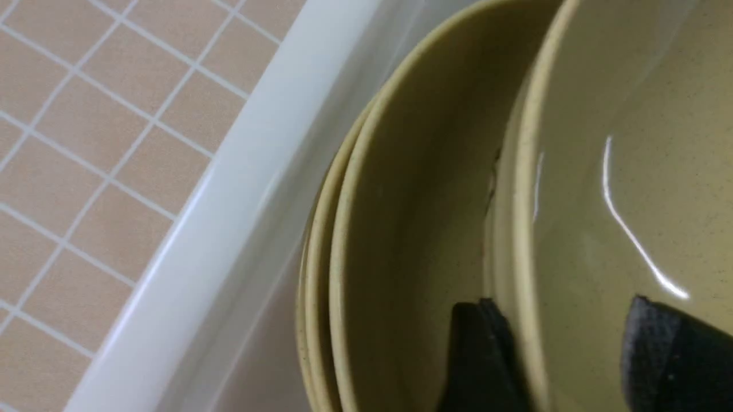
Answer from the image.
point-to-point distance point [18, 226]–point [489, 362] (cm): 29
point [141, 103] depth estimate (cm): 31
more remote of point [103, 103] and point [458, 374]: point [103, 103]
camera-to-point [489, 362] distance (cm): 9
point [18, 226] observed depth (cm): 29
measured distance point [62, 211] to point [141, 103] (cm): 8
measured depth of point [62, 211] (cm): 29
